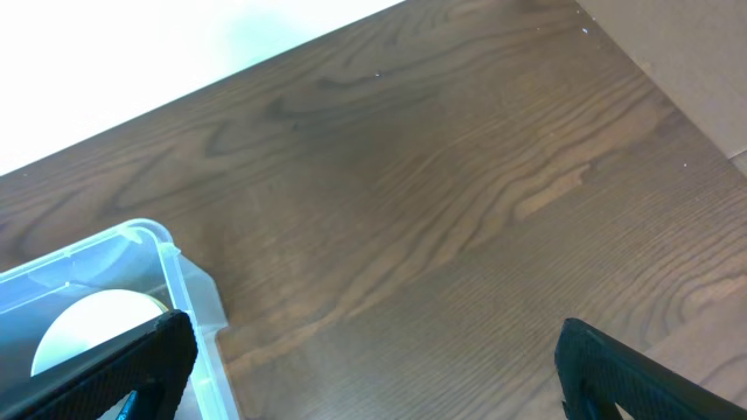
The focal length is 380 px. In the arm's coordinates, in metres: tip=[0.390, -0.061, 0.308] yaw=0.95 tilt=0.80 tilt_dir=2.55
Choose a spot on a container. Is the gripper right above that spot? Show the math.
Container: pixel (128, 258)
Where the gripper would land: (378, 353)
Gap right in the picture ≈ -0.214 m
Gap up in the picture ≈ 0.073 m
Picture right, in the arm's axes = (cos(yaw), sin(yaw)) = (cos(0.95), sin(0.95)) = (0.582, 0.813)
Picture up, in the arm's axes = (-sin(yaw), cos(yaw)) = (-0.813, 0.582)
Move = gap right · picture right + gap up · picture up = -0.214 · (0.582, 0.813) + 0.073 · (-0.813, 0.582) = (-0.184, -0.131) m
New position = tip + move = (0.390, -0.061) + (-0.184, -0.131) = (0.206, -0.192) m
Length of the move = √((-0.184)² + (-0.131)²) = 0.226 m
Lined up (within 0.02 m)? 0.226 ≥ 0.02, so no
